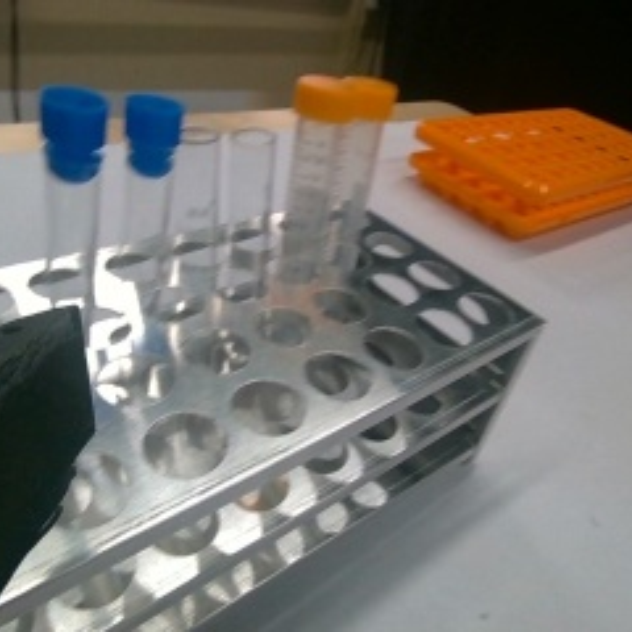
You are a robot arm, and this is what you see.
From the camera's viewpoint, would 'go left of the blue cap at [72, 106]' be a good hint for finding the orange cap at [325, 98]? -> No.
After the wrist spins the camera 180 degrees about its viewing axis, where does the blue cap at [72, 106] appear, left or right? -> Right.
